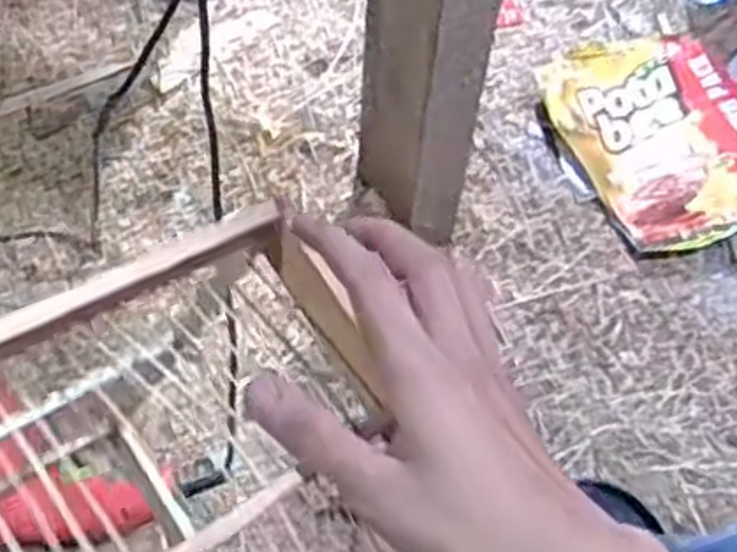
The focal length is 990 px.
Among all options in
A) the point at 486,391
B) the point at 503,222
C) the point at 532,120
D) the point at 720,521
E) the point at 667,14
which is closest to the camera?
the point at 486,391

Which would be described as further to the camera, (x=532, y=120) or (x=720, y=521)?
(x=532, y=120)

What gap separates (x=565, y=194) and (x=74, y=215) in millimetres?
546

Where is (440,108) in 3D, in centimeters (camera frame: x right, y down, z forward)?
(6.0, -14.6, 86.7)

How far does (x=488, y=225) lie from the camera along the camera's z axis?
1.088 metres

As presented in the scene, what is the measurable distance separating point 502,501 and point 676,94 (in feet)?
3.168

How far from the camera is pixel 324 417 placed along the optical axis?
0.371 meters

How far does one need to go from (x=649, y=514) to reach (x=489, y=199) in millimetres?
368

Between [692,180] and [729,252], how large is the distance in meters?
0.089

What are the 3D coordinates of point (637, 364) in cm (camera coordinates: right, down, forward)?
(26.2, 8.7, 102.9)

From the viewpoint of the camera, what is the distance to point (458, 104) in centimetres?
87.1

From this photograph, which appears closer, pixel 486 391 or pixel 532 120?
pixel 486 391

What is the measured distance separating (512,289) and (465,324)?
67.0 centimetres

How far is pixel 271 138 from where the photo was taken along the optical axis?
44.00 inches

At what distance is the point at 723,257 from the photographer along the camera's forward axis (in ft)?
3.699

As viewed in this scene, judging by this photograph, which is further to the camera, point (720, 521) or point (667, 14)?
point (667, 14)

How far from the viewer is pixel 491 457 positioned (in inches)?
14.30

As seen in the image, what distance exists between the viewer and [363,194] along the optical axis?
1.059 metres

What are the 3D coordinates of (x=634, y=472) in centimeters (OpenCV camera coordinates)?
(24.1, 18.1, 96.4)

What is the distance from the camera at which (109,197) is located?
104.8 centimetres

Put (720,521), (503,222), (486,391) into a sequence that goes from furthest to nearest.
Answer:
1. (503,222)
2. (720,521)
3. (486,391)

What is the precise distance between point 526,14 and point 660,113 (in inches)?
9.26

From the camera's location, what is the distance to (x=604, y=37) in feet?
4.248
